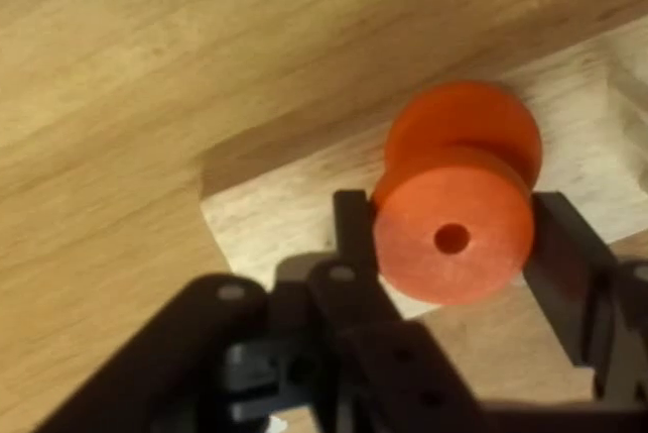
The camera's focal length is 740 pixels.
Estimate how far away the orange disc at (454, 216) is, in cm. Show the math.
Actual size ≈ 3.5 cm
Edges: (454, 146), (454, 303)
Size in pixels = 303 - 146 = 157 px
Depth = focal length × actual size / size in pixels = 740 × 3.5 / 157 = 16.5 cm
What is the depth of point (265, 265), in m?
0.193
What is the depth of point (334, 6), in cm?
18.3
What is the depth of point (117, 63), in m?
0.187
